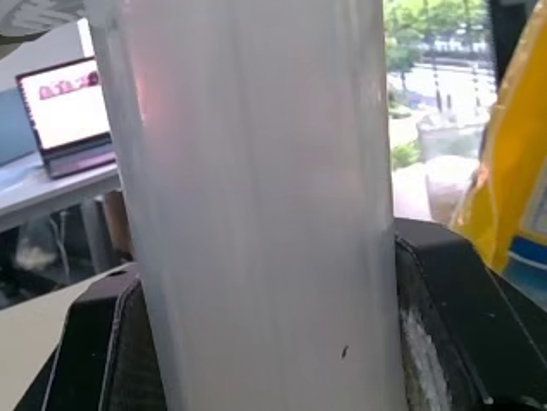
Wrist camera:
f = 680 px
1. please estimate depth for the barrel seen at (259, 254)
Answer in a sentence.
In camera coordinates, the barrel seen at (259, 254) has a depth of 2.9 inches.
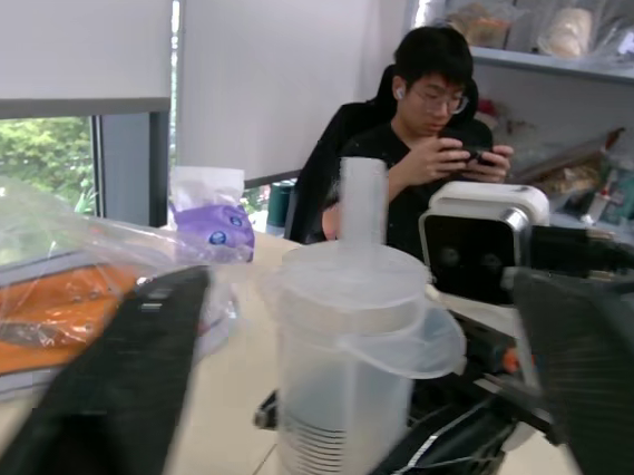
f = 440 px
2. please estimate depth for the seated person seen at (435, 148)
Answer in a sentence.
In camera coordinates, the seated person seen at (435, 148) has a depth of 32.2 inches.
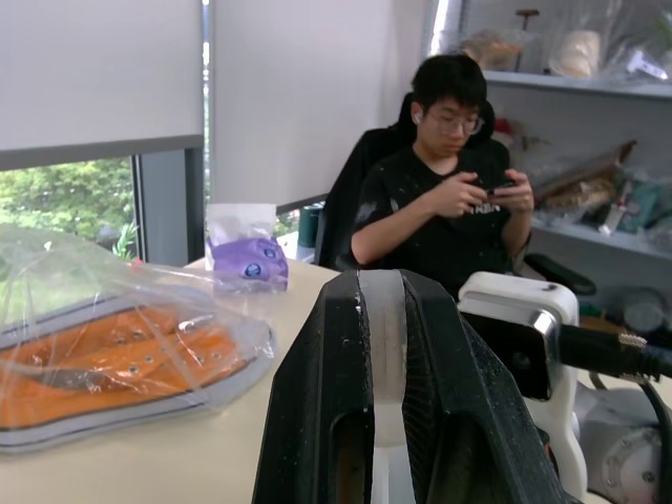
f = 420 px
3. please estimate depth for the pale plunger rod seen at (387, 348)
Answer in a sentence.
In camera coordinates, the pale plunger rod seen at (387, 348) has a depth of 3.4 inches.
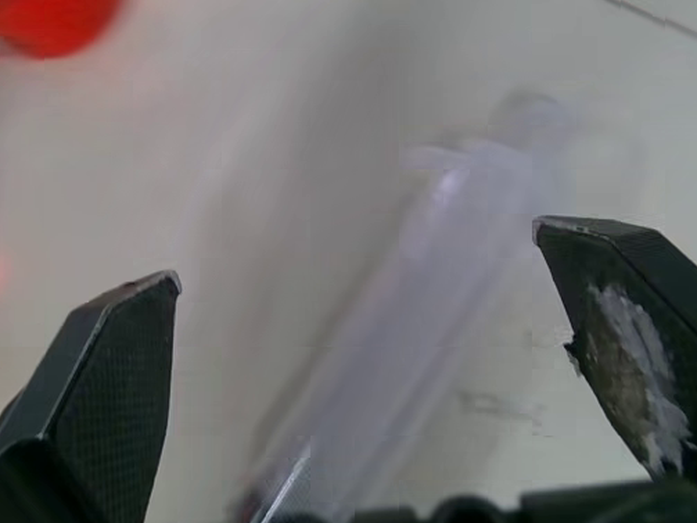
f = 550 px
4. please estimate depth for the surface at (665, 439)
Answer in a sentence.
In camera coordinates, the surface at (665, 439) has a depth of 2.8 inches.
